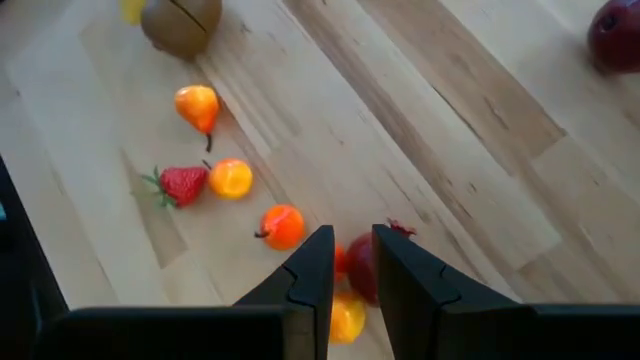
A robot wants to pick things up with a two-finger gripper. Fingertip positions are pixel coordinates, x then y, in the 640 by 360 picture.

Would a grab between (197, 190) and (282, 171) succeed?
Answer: No

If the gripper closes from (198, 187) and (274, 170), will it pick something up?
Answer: No

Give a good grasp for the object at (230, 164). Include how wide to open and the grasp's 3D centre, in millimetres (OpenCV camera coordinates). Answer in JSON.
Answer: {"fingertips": [[232, 212], [244, 148]], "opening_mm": 51, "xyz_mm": [-69, 0, 252]}

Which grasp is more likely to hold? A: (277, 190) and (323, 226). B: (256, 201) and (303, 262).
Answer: B

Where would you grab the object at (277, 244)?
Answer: [[282, 190], [289, 263]]

